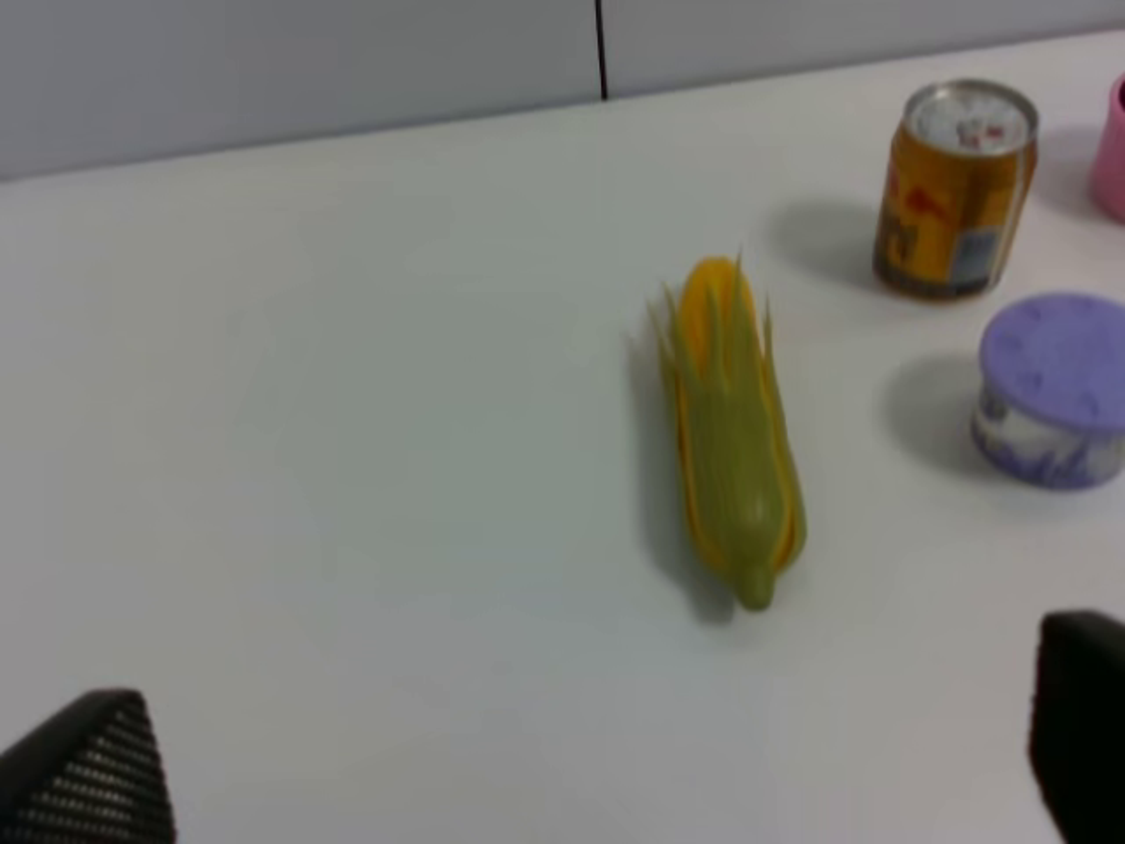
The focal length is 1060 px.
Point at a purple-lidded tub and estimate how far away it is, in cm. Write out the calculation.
Pixel: (1048, 421)
Edges: (1048, 294), (1048, 486)
Span in pixels = 486 - 294 = 192 px
Actual span: about 8.4 cm
Depth = focal length * actual span / span in pixels = 1060 * 8.4 / 192 = 46.4 cm
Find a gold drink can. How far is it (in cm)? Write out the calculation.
Pixel: (962, 148)
Edges: (939, 298), (976, 81)
Span in pixels = sqrt((976 - 939)^2 + (298 - 81)^2) = 220 px
Actual span: about 10.4 cm
Depth = focal length * actual span / span in pixels = 1060 * 10.4 / 220 = 50.1 cm
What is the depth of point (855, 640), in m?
0.425
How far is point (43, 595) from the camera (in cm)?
47.1
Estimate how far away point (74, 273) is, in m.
0.630
